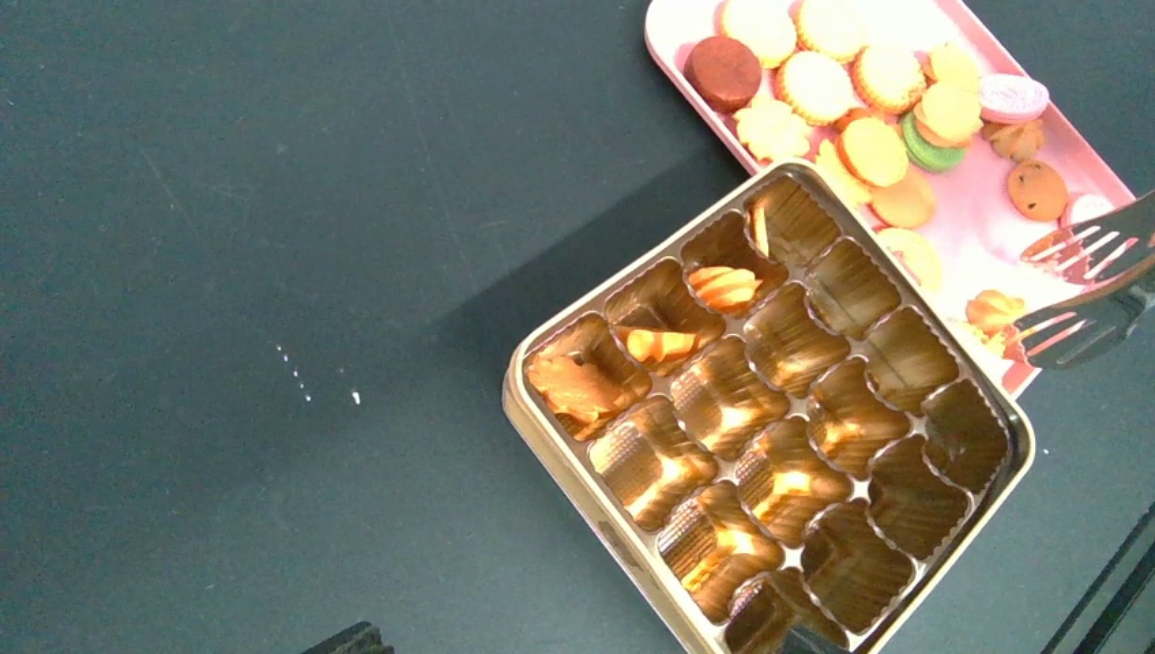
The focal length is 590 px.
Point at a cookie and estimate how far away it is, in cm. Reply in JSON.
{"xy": [1037, 187], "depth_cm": 37.4}
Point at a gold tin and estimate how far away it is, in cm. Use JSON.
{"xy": [787, 469], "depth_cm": 28.2}
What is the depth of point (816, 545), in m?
0.272
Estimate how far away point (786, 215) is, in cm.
29.7
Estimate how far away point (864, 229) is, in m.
0.276
